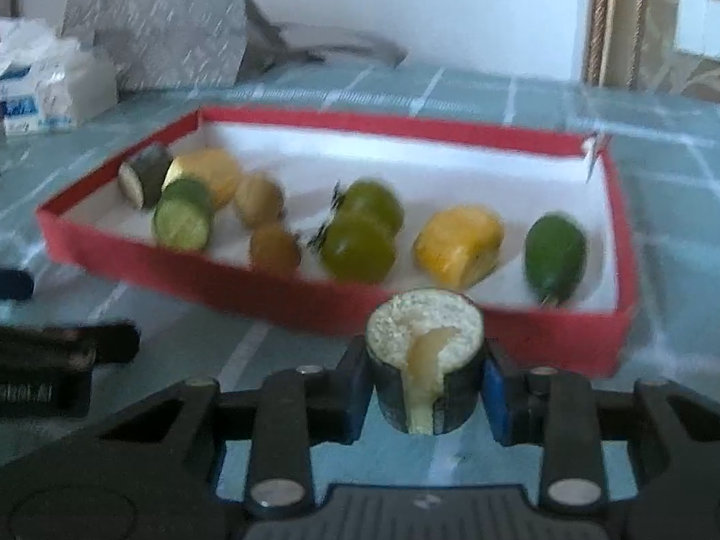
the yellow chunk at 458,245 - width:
46 mm
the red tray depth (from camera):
222 mm
